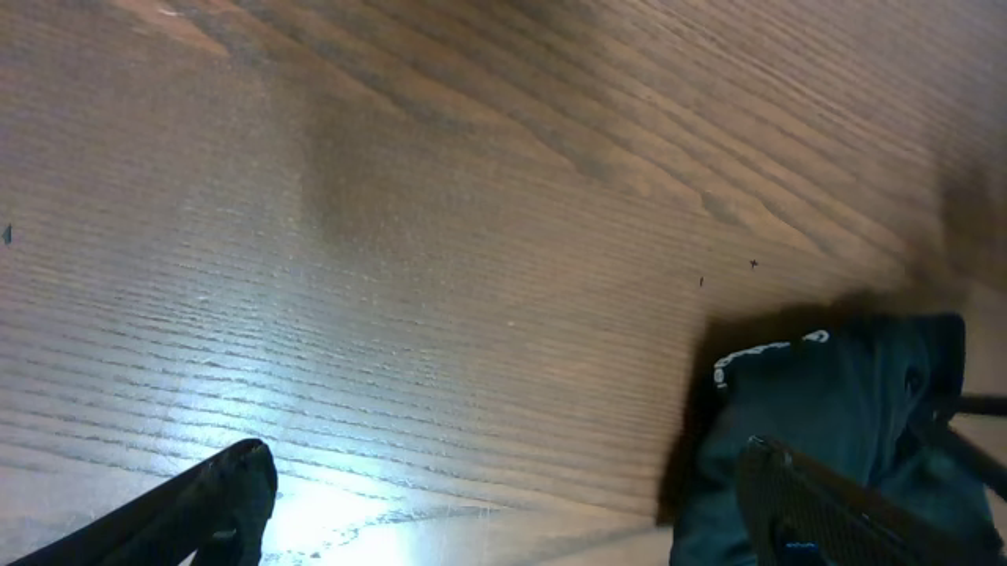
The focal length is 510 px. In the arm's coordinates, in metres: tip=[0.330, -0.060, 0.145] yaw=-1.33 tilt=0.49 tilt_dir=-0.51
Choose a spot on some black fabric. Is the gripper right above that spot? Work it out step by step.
Black fabric: at (823, 392)
Where the gripper would land: (394, 321)
Offset right in the image ≈ 0.224 m
Offset up in the image ≈ -0.044 m
Image right, in the arm's axes = (cos(yaw), sin(yaw)) = (cos(-1.33), sin(-1.33)) = (0.238, -0.971)
Image up, in the arm's axes = (-sin(yaw), cos(yaw)) = (0.971, 0.238)
Move = offset right × image right + offset up × image up = 0.224 × (0.238, -0.971) + (-0.044) × (0.971, 0.238) = (0.011, -0.228) m
Goal = tip + move = (0.330, -0.060) + (0.011, -0.228) = (0.341, -0.288) m
Length of the move = √(0.011² + (-0.228)²) = 0.228 m
Lined up (within 0.02 m)? 0.228 ≥ 0.02, so no
